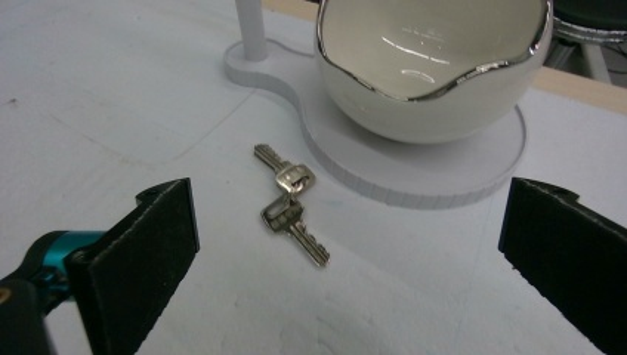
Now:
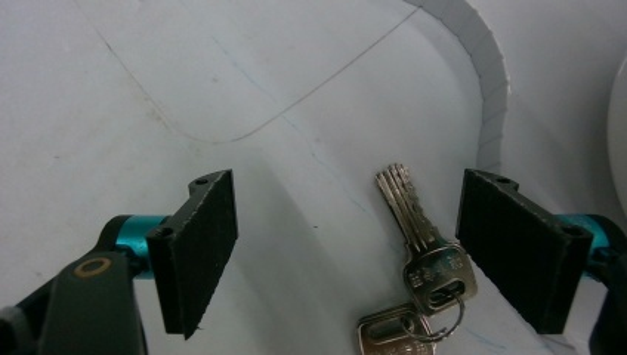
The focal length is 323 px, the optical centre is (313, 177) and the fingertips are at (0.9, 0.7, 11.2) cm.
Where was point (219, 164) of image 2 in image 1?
[168, 174]
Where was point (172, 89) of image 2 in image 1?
[132, 147]
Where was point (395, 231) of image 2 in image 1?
[269, 170]
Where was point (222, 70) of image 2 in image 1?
[160, 133]
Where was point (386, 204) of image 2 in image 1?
[261, 161]
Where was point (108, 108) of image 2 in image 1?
[94, 165]
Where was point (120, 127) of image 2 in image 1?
[103, 171]
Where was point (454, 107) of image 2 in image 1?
[285, 118]
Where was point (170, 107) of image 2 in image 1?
[133, 155]
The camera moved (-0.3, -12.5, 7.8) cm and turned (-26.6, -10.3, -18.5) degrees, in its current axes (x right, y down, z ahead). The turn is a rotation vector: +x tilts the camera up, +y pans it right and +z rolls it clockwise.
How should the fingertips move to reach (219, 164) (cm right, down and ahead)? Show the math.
Match in image 1: (168, 174)
Lens distortion: small
Without the rotation = (168, 174) rotated by (26.6, 10.3, 18.5) degrees = (252, -24)
Shift in y = -24 − 164 = -188 px
Pixels from centre = -24 − 177 = -201 px
Depth = (focal length × move down − pixels from centre × move ahead) ÷ shift = (323 × (-12.5) − (-201) × 7.8) ÷ (-188) = (-4037.5 − (-1567.8)) ÷ (-188) = -2469.7 ÷ (-188) = 13.1 cm
Right of the camera = (x − centre x) × depth ÷ focal length = (219 − 313) × 13.1 ÷ 323 = -3.8 cm
Down from the camera = (y − centre y) × depth ÷ focal length = (164 − 177) × 13.1 ÷ 323 = -0.5 cm
From the fingertips = (right, down, depth) − fingertips = (-3.8, -0.5, 13.1) − (0.9, 0.7, 11.2) = (-4.7, -1.2, 1.9) cm
Would the fingertips close on that exact spot? no
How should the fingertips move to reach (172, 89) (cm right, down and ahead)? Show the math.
Match in image 1: (132, 147)
Lens distortion: small
Without the rotation = (132, 147) rotated by (26.6, 10.3, 18.5) degrees = (220, -70)
Shift in y = -70 − 89 = -159 px
Pixels from centre = -70 − 177 = -247 px
Depth = (focal length × move down − pixels from centre × move ahead) ÷ shift = (323 × (-12.5) − (-247) × 7.8) ÷ (-159) = (-4037.5 − (-1926.6)) ÷ (-159) = -2110.9 ÷ (-159) = 13.3 cm
Right of the camera = (x − centre x) × depth ÷ focal length = (172 − 313) × 13.3 ÷ 323 = -5.8 cm
Down from the camera = (y − centre y) × depth ÷ focal length = (89 − 177) × 13.3 ÷ 323 = -3.6 cm
From the fingertips = (right, down, depth) − fingertips = (-5.8, -3.6, 13.3) − (0.9, 0.7, 11.2) = (-6.7, -4.3, 2.1) cm
Would the fingertips close on that exact spot? no
